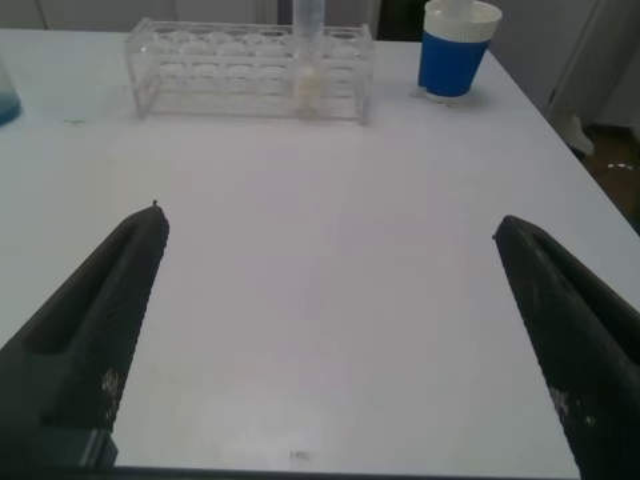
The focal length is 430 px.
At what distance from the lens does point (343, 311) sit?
0.28 metres

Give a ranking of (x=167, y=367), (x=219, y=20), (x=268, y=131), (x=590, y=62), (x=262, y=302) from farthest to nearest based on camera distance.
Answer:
(x=590, y=62)
(x=219, y=20)
(x=268, y=131)
(x=262, y=302)
(x=167, y=367)

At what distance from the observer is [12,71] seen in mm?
502

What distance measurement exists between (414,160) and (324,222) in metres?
0.12

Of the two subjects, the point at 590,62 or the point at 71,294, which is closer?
the point at 71,294

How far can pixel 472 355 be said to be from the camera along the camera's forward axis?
0.26 metres

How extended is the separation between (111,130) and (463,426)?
1.296 feet

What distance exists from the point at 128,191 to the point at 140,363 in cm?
16.4

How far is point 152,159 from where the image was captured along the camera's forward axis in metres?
0.38

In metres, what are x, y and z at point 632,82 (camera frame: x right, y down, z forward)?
(1.192, -0.603, 1.716)

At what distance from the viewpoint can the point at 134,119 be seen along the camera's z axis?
43.3 centimetres

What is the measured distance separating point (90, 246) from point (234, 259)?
0.347ft

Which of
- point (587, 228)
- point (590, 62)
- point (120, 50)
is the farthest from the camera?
point (590, 62)

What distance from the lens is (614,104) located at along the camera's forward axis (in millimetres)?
1778

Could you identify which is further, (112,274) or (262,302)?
(262,302)

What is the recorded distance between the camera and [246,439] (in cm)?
21.7

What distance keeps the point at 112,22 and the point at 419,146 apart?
1.21m

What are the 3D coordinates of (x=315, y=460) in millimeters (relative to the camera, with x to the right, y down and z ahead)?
(-3, 109, 212)

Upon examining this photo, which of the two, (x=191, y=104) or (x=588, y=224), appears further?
(x=191, y=104)

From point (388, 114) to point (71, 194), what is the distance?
31.9cm

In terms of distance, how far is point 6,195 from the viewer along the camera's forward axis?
13.27 inches

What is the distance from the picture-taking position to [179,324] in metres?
0.26

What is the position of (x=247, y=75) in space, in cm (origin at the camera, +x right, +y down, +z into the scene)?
(-7.2, -16.2, 42.3)
